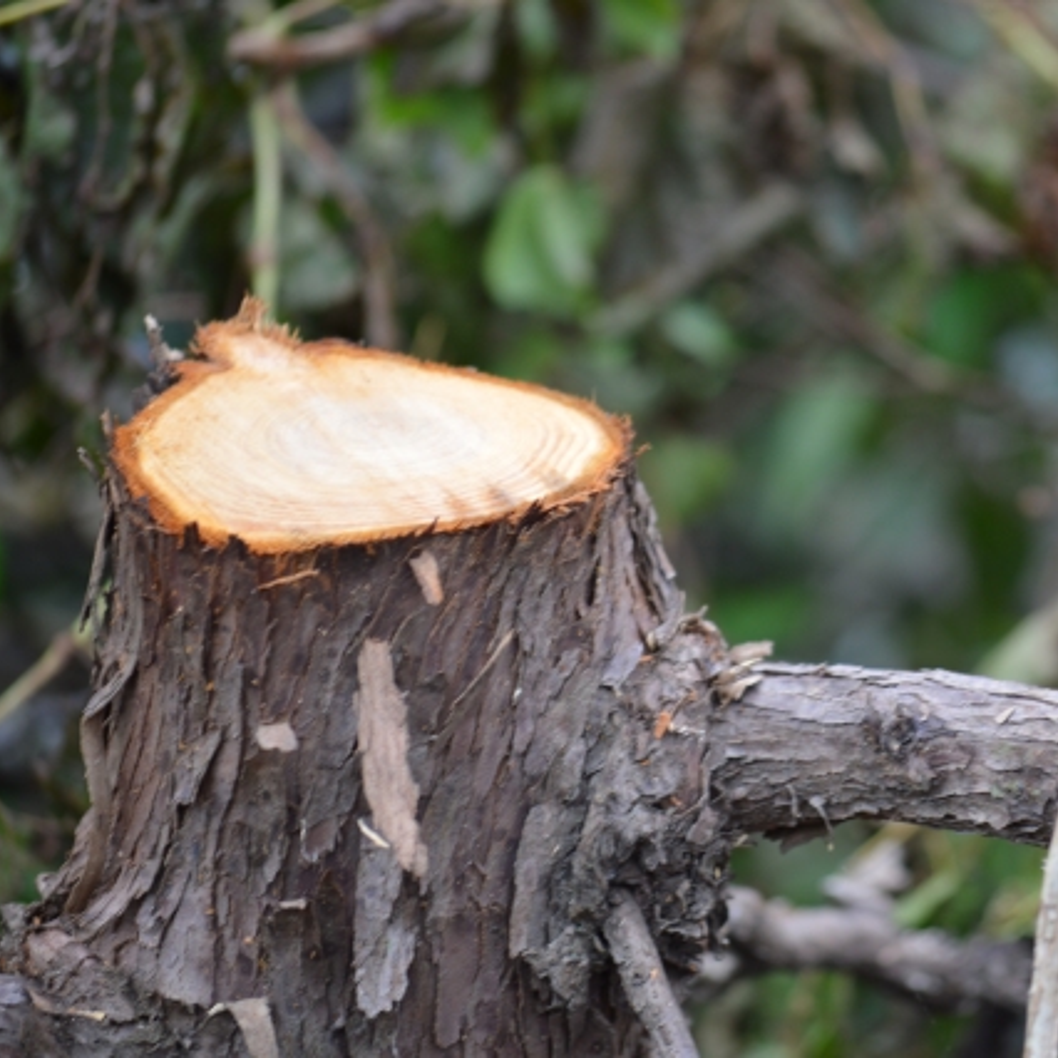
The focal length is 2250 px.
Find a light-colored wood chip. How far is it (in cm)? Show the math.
Position in the image: (388, 758)
Edge pixels: (368, 639), (408, 872)
Span in pixels = √((408 - 368)² + (872 - 639)²) = 236 px
True span ≈ 6.0 cm
Depth = focal length × true span / span in pixels = 2250 × 6.0 / 236 = 57.2 cm
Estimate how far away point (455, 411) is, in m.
0.611
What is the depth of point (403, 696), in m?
0.568
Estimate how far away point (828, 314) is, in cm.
119.4
